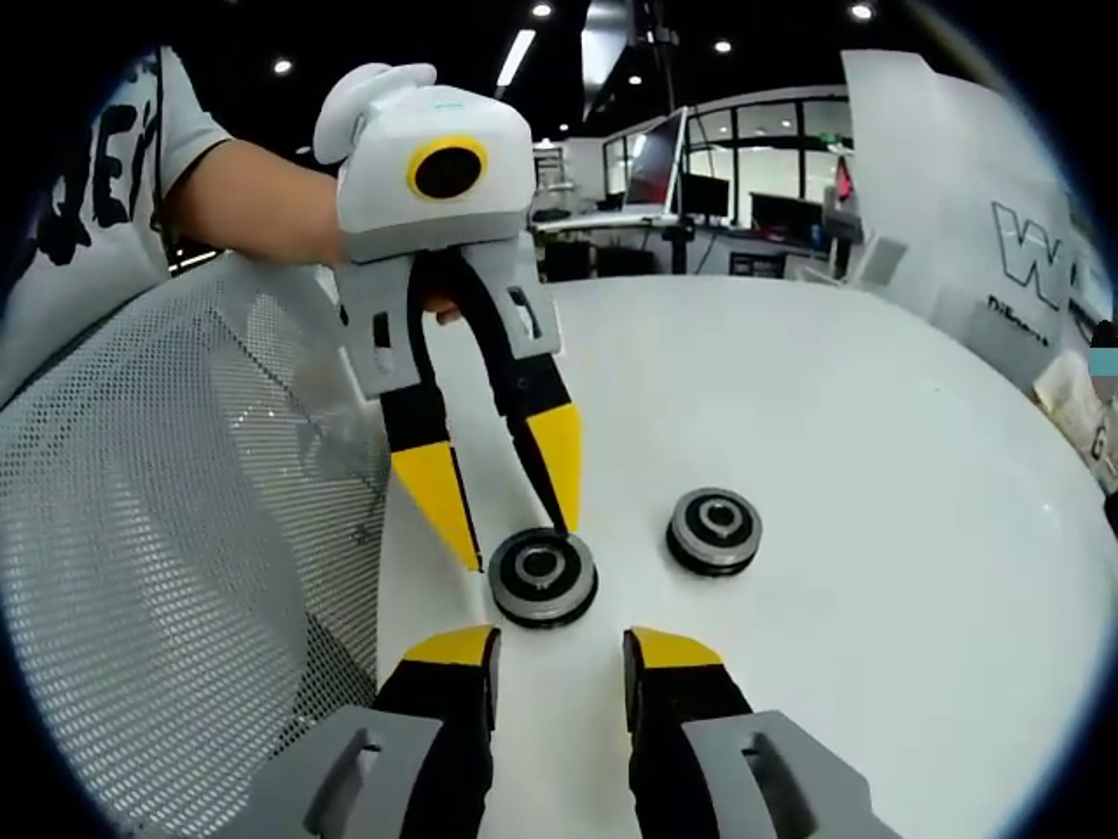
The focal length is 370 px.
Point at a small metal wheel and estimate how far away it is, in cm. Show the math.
Pixel: (542, 568)
Opposite edges: (493, 590), (593, 565)
Apparent span = sqrt((593 - 493)^2 + (590 - 565)^2) = 103 px
Actual span: about 4.0 cm
Depth = focal length * actual span / apparent span = 370 * 4.0 / 103 = 14.4 cm
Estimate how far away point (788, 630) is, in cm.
11.9
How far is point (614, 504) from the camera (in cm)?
18.5
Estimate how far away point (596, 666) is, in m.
0.119
